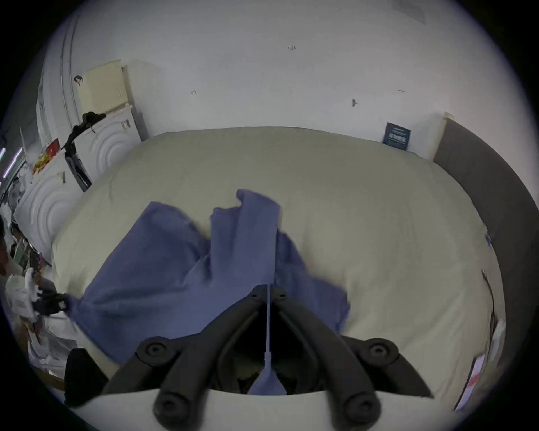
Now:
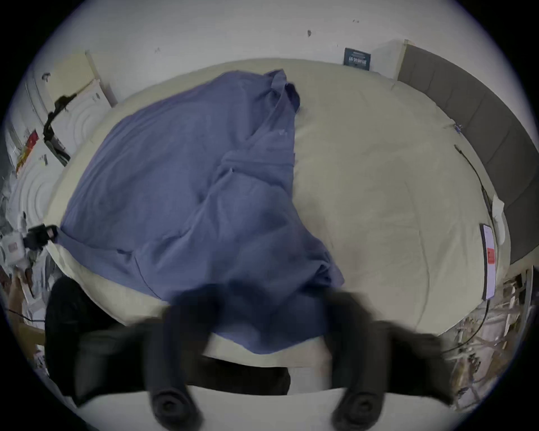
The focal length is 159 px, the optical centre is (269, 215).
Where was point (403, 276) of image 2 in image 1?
out of view
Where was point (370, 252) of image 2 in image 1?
out of view
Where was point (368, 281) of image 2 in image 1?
out of view
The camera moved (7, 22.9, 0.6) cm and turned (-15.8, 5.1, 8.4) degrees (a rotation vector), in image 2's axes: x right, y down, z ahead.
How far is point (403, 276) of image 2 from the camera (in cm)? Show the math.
Match in image 1: out of view, so can't triangulate
Estimated depth ≈ 12.1 cm
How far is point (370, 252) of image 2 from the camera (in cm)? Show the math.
Match in image 1: out of view, so can't triangulate
Estimated depth ≈ 13.5 cm
